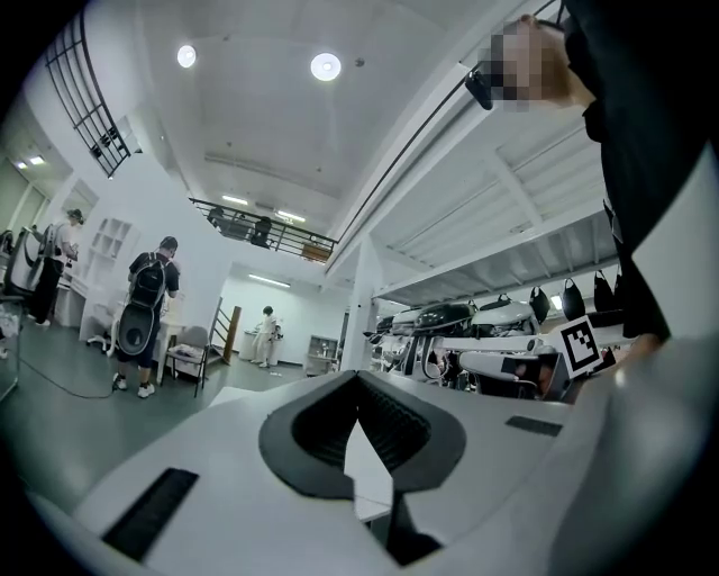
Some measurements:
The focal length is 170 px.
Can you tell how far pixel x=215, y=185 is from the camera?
Approximately 16.5 ft
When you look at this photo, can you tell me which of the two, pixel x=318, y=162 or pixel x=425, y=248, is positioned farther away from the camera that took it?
Pixel x=318, y=162
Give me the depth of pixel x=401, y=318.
Approximately 3.9 ft
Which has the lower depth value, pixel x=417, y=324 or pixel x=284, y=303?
Pixel x=417, y=324
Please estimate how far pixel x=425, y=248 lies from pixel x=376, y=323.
Approximately 5.1 ft
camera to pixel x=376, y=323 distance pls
Approximately 5.7 ft
